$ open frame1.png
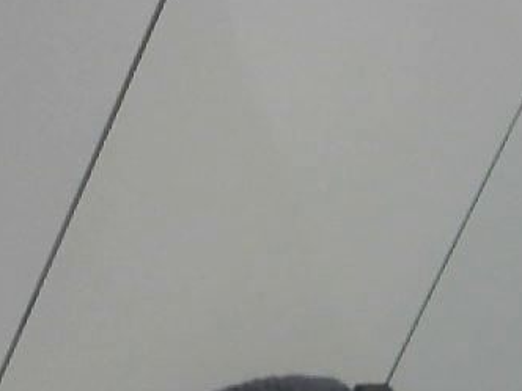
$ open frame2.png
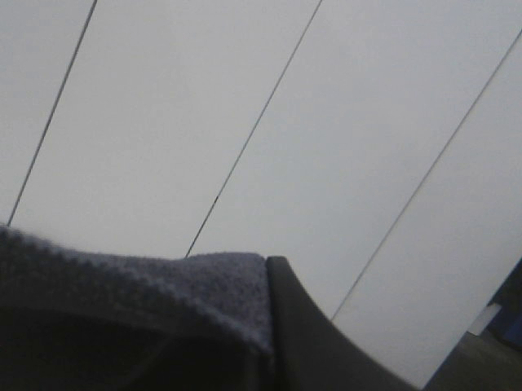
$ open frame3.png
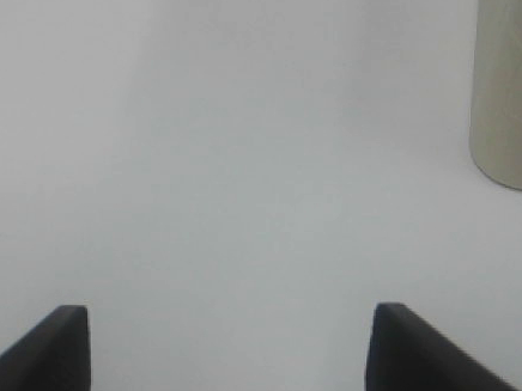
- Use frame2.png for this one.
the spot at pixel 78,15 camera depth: 69.4 centimetres
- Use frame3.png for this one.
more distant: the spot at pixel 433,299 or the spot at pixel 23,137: the spot at pixel 23,137
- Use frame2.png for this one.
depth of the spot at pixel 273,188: 84.6 centimetres
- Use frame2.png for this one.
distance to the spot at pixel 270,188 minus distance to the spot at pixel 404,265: -17.1 centimetres
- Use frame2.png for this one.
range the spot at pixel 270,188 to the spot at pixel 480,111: 48.5 centimetres
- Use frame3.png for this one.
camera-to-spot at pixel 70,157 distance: 40.8 centimetres
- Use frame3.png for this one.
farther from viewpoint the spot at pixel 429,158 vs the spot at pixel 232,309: the spot at pixel 429,158
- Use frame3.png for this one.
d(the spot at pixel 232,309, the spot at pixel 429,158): 16.8 centimetres
